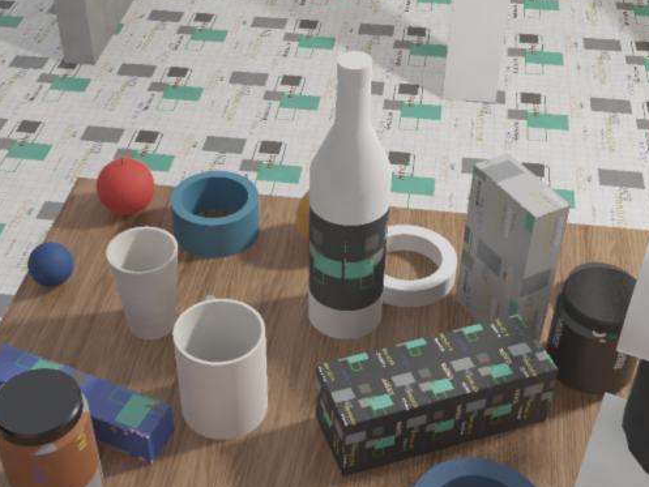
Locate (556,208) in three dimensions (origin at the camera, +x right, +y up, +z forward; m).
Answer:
(0.206, 0.031, 0.906)

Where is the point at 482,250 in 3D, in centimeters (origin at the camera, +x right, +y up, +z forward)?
(15.4, -0.6, 99.0)

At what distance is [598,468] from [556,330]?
0.252 m

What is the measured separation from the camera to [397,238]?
111.6 centimetres

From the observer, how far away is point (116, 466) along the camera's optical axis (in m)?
0.895

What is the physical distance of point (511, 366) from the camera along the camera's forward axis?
90.0 cm

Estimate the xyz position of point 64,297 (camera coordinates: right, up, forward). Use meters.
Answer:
(-0.279, -0.058, 1.061)

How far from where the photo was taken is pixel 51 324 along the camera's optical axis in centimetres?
103.0

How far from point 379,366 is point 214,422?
15.8 centimetres

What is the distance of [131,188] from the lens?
1.129 m

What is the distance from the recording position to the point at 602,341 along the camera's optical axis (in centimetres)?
92.0

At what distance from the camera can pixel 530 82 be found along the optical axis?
105.81 inches

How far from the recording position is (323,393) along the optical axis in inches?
35.24

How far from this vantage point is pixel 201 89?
2.652 metres
